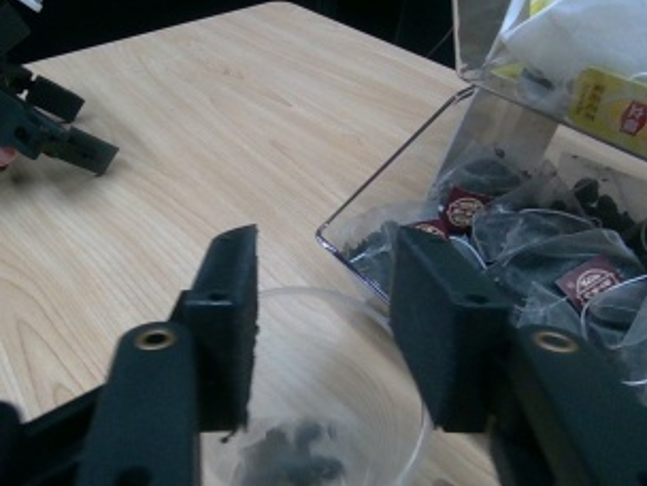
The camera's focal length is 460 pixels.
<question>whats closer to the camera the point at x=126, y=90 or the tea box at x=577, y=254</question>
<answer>The nearer one is the tea box at x=577, y=254.</answer>
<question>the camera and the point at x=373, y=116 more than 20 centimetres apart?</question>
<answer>Yes</answer>
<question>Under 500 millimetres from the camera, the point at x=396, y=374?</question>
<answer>Yes</answer>
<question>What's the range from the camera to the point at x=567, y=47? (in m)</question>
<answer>Estimated at 0.145 metres.</answer>
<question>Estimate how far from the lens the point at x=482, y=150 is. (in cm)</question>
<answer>Roughly 23.5 centimetres.</answer>
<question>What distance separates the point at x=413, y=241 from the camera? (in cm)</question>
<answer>The camera is 9.7 centimetres from the point at x=413, y=241.</answer>
